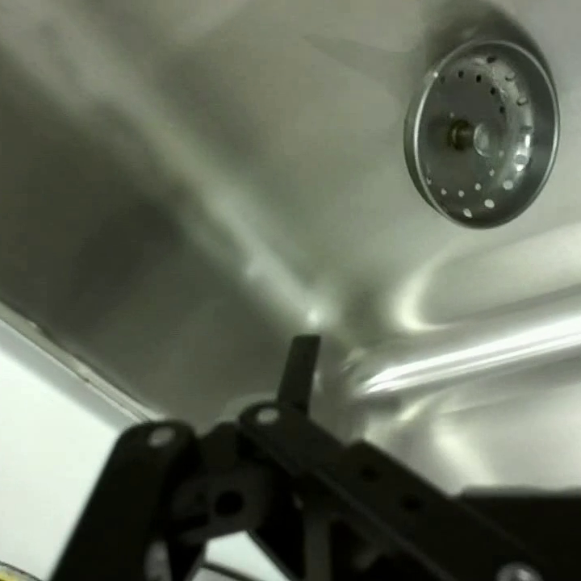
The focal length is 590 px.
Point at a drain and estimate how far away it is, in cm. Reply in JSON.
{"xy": [482, 123], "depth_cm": 28.6}
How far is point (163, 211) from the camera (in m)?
0.319
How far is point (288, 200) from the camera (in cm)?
33.4
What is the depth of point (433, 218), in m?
0.328
